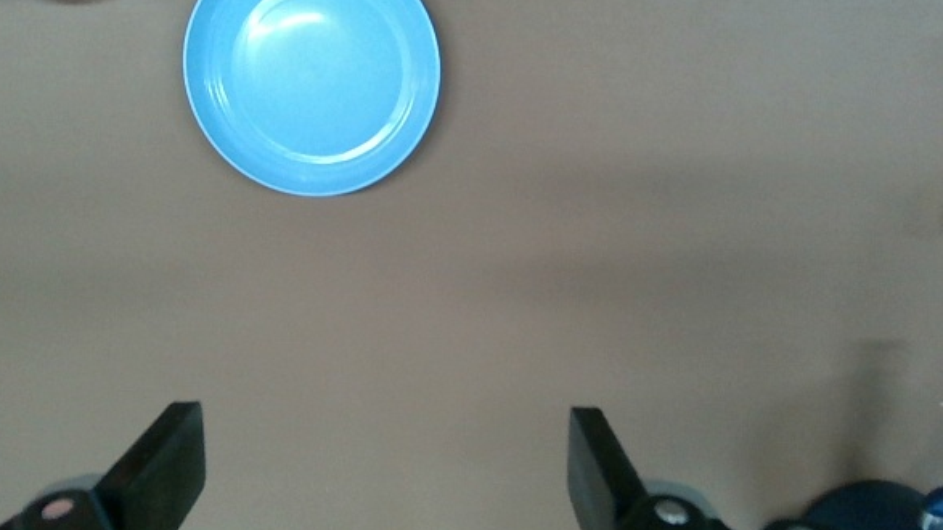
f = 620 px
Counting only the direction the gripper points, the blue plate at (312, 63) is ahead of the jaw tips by 35.5 centimeters.
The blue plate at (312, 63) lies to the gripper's left.
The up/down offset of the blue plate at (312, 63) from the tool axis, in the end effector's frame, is 12.6 centimeters up.
